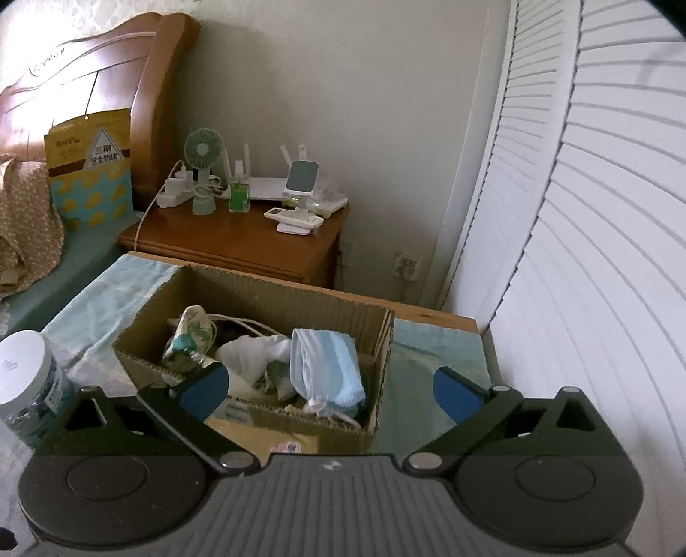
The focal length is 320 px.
what depth is the crumpled white cloth seen at 253,349 at
No need to be exact. Say it as you would aloud.
Twenty-eight centimetres
The spot at pixel 422,365 — depth? No need to be exact. Say it as you would aloud.
Thirty-three centimetres
Does the camera see the spot at pixel 453,453 from a shorter distance than the spot at pixel 561,384?
Yep
Depth estimate for the spot at pixel 202,345, please. No need to be exact. Say it as you would aloud.
Twenty-six centimetres
Kindly provide the distance between the spot at pixel 241,119 and the crumpled white cloth seen at 253,349. No need to be exact. Say it as you would aloud.
Eighty centimetres
Camera distance of the spot at pixel 445,380? No need to be exact. Say it as you would aloud.
Twelve centimetres
I need to know: is the spot at pixel 241,119 over 60 centimetres from the camera?
Yep
